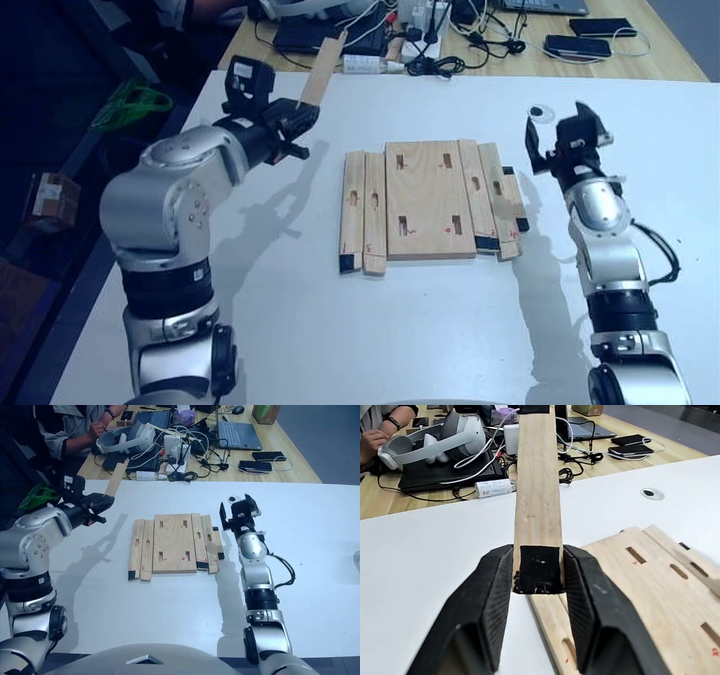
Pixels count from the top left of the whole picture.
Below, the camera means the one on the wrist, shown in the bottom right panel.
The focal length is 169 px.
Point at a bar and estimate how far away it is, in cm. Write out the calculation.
Pixel: (538, 489)
Edges: (516, 500), (560, 498)
Size in the image = √((560 − 516)² + (500 − 498)²) = 44 px
True size ≈ 2.8 cm
Distance from the camera = focal length × true size / size in the image = 169 × 2.8 / 44 = 10.8 cm
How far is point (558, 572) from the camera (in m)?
0.095
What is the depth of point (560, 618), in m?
0.220
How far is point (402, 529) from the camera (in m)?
0.346
